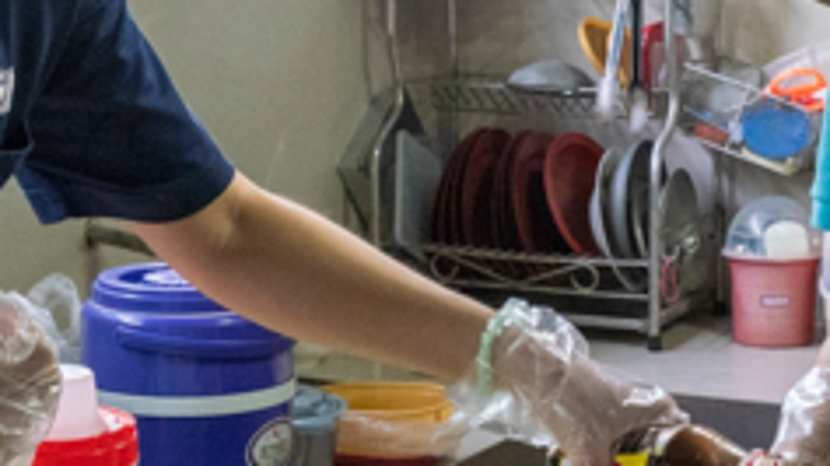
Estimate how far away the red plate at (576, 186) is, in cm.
360.9
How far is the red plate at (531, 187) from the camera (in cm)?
360.7
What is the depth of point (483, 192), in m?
3.66
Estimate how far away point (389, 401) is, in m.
2.97
